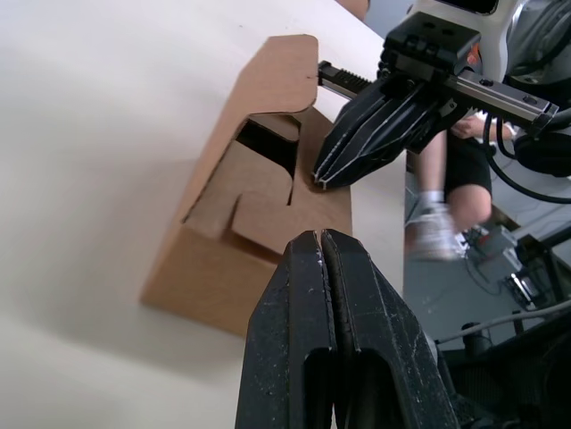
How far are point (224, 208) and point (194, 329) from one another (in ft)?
0.20

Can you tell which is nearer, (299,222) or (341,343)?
(341,343)

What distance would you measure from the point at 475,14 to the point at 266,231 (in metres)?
0.14

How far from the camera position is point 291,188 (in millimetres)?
142

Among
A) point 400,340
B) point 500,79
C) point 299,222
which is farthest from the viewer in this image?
point 500,79

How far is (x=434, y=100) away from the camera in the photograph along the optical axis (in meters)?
0.17

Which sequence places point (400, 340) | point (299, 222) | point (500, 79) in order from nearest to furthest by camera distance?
1. point (400, 340)
2. point (299, 222)
3. point (500, 79)

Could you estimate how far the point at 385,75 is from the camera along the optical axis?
17.2 cm

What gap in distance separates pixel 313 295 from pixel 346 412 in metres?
0.02

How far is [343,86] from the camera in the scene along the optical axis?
0.20 meters

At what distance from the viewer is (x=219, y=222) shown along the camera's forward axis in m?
0.12

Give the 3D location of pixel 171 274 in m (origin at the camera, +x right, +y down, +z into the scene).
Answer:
(-0.040, 0.022, 0.127)

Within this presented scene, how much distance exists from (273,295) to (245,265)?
0.05 meters

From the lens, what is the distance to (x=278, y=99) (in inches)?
4.81

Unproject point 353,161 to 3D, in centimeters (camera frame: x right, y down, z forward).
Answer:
(2.8, -2.1, 14.1)

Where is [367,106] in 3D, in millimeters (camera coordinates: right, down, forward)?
(39, -49, 161)

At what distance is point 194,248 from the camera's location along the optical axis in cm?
11.5

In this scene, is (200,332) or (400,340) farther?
(200,332)

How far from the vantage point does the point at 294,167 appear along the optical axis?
0.485ft

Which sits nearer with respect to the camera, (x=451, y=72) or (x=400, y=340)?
(x=400, y=340)

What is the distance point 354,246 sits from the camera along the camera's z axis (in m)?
0.08
